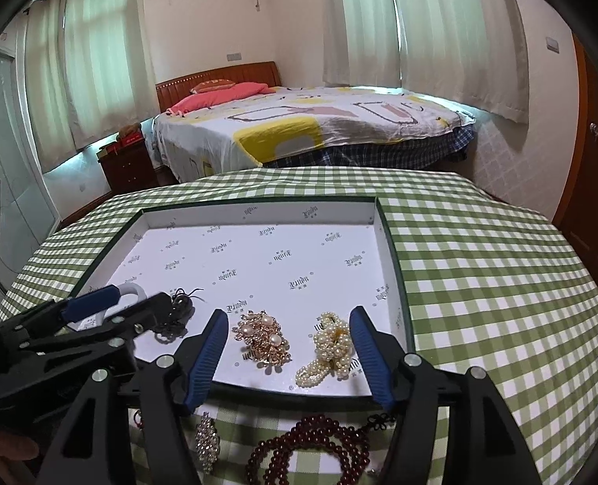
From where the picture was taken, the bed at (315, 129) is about 21.3 in away.
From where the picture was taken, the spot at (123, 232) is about 10.6 in away.
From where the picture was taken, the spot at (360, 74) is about 57.8 in away.
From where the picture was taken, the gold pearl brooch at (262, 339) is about 6.3 in away.
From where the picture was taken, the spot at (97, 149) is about 62.7 in away.
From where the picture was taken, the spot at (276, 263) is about 9.4 in away.
